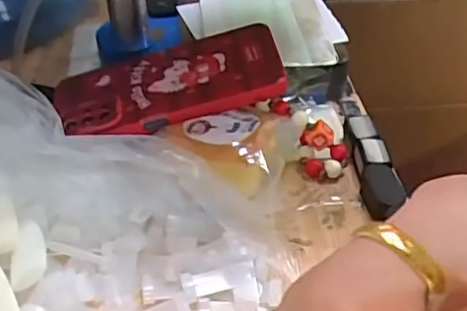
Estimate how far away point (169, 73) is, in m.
0.42
